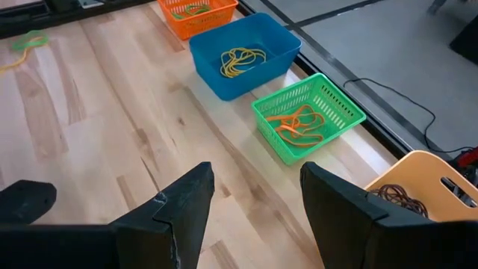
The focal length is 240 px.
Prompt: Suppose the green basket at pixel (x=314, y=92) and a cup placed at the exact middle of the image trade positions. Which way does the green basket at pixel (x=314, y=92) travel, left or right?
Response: left

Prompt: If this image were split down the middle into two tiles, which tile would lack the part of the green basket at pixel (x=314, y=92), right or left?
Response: left

